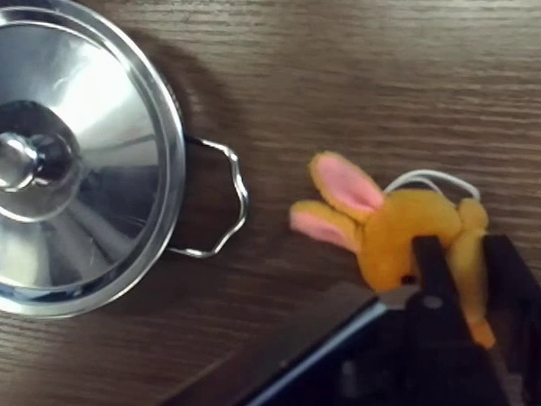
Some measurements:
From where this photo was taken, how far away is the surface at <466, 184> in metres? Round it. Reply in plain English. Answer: Its depth is about 0.19 meters.
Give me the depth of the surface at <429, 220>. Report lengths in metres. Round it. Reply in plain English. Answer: Looks like 0.17 meters.
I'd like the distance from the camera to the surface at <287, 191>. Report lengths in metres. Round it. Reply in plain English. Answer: 0.21 meters or so.
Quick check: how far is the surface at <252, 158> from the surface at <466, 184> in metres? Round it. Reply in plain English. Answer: Close to 0.07 meters.
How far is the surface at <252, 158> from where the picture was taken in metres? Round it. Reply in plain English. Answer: Around 0.21 meters.
